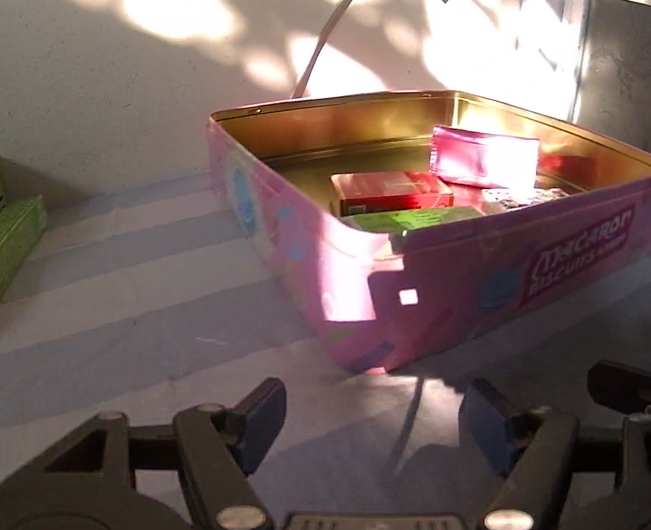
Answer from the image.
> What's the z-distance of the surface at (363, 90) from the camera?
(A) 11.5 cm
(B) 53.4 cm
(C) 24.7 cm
B
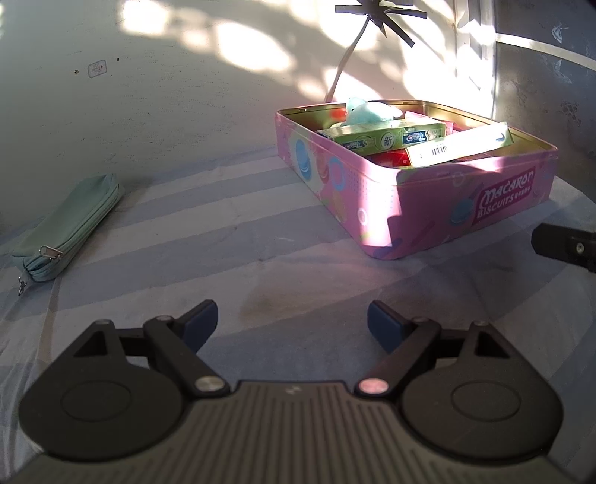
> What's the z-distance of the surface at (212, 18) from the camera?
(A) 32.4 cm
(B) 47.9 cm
A
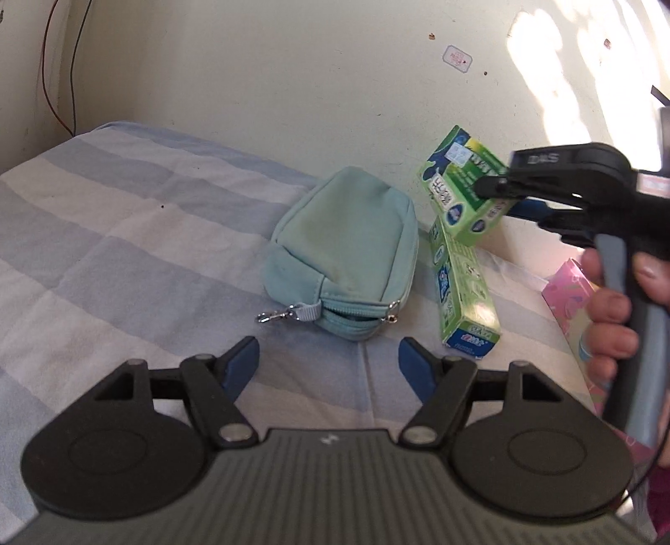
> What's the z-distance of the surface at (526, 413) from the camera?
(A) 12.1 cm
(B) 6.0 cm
B
